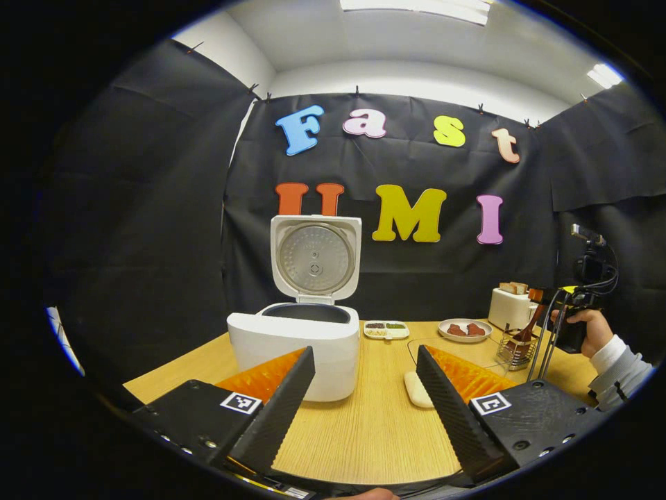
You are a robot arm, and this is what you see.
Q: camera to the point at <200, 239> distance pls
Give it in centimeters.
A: Around 83.2 cm
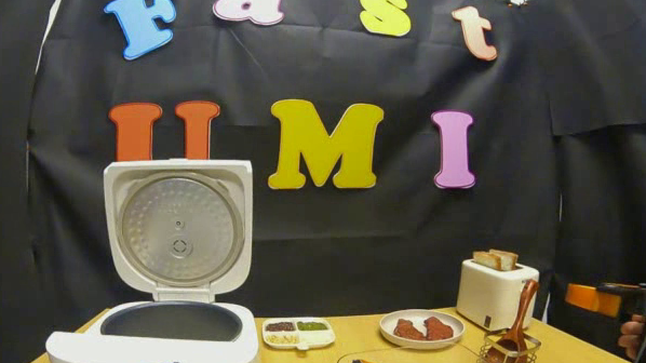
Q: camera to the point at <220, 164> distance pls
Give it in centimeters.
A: Around 46.7 cm
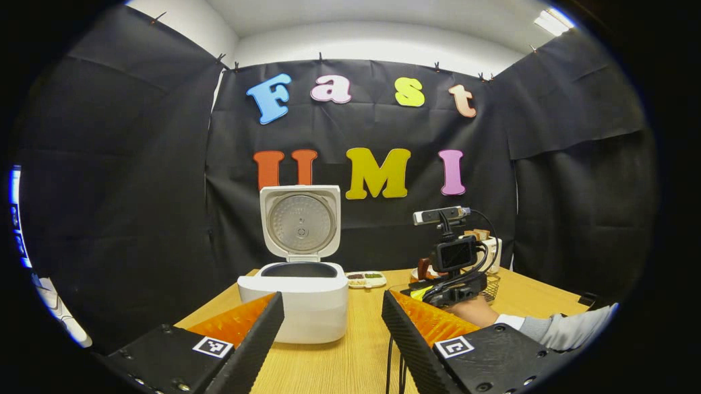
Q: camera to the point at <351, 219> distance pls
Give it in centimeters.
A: Around 102.7 cm
